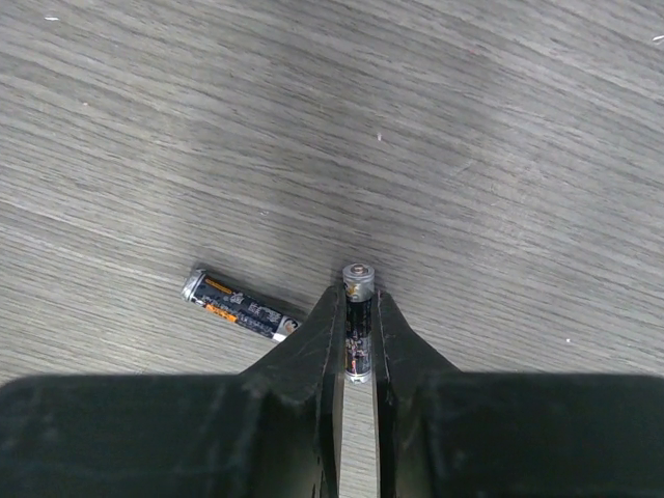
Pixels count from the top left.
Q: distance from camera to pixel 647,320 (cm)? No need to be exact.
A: The depth is 15 centimetres.
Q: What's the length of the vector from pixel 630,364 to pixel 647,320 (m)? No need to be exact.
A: The distance is about 0.02 metres.
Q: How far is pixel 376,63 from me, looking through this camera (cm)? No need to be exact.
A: It's about 12 centimetres away.
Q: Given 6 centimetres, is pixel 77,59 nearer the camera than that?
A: Nope
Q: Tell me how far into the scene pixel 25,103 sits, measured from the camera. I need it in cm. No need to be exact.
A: I'd estimate 14 centimetres.
